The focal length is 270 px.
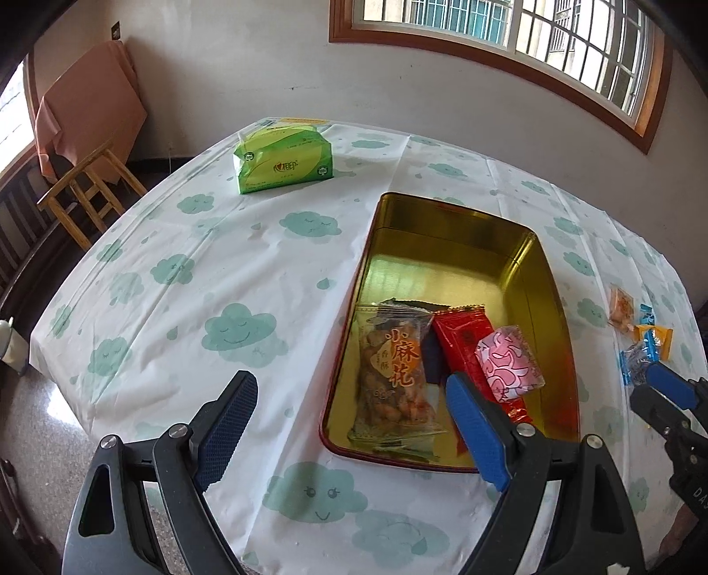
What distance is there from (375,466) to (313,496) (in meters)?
0.05

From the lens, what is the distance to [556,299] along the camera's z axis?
7.49 inches

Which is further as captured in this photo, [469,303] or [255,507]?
[469,303]

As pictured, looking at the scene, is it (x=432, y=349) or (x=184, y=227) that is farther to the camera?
(x=184, y=227)

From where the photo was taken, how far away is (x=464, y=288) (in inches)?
10.09

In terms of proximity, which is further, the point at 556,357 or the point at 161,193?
the point at 161,193

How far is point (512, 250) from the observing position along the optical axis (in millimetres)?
271

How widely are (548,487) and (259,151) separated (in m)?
0.49

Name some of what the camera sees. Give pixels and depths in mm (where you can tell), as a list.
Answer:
- gold tin box (518, 270): 271 mm
- wooden stool (84, 195)
- pink wrapped snack (509, 363): 157 mm
- green tissue pack (283, 159): 318 mm
- red packet (465, 345): 189 mm
- white tablecloth (177, 310): 224 mm

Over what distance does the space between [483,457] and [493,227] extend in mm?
251

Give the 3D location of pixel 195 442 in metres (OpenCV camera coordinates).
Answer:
(-0.046, 0.042, 0.063)

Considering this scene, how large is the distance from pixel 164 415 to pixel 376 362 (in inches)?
6.80

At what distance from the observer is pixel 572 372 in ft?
0.49

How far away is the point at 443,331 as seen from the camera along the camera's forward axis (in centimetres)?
19.5

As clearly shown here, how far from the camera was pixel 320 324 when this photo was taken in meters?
0.22

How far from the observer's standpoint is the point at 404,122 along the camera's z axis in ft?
3.31

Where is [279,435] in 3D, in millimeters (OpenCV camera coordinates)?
(-51, 93, 169)

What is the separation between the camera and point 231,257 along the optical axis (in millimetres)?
266
